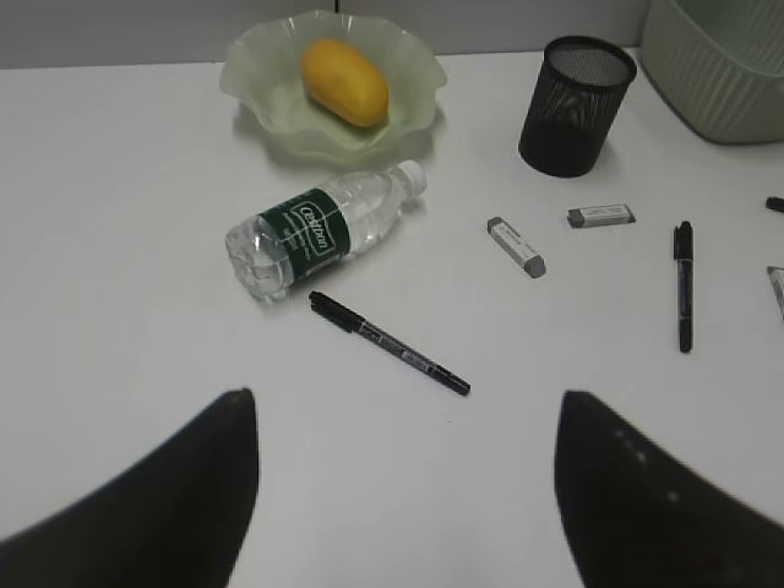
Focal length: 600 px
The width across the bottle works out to 5.7 cm.
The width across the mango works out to 6.2 cm.
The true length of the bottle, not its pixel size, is 17.7 cm.
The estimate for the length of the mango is 10.3 cm.
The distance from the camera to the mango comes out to 57.6 cm.
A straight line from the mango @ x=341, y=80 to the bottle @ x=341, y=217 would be 18.3 cm long.
